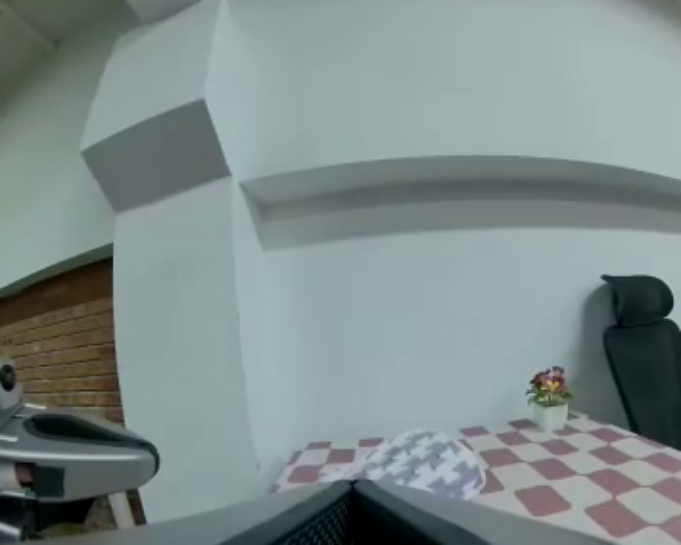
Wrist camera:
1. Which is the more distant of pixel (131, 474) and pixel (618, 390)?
Given pixel (131, 474) and pixel (618, 390), the farther one from the lens is pixel (618, 390).
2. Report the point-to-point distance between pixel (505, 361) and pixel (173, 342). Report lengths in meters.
Going straight from pixel (505, 361) to pixel (173, 342) covers 0.918 m.
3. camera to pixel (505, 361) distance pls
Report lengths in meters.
Seen from the camera, pixel (505, 361) lies at a depth of 0.745 m.
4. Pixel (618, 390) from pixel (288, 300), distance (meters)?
The distance from pixel (618, 390) to pixel (288, 300) is 0.951 m.
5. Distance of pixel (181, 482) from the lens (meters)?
The distance between the lens and pixel (181, 482) is 0.578 m.
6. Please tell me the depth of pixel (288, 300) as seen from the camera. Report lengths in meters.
From the lens, pixel (288, 300) is about 0.847 m away.
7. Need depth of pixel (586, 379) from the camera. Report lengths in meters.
The camera sees pixel (586, 379) at a depth of 0.702 m.
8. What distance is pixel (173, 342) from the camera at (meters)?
Measured from the camera, pixel (173, 342) is 0.664 m away.
